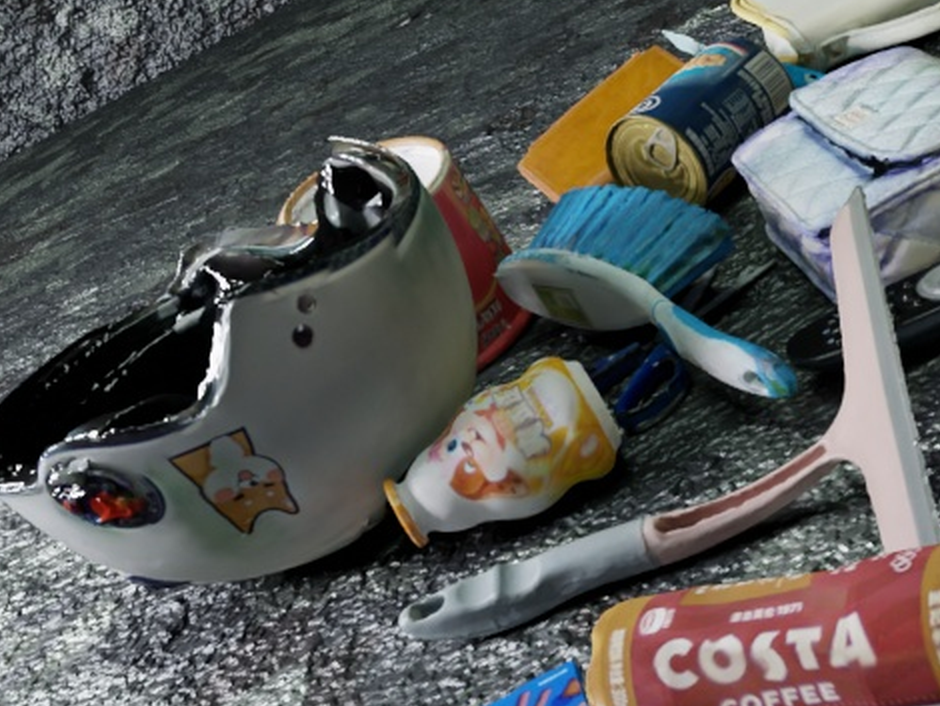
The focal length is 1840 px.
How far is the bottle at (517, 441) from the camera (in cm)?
85.8
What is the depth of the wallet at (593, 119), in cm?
125.6
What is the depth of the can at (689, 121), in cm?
114.8
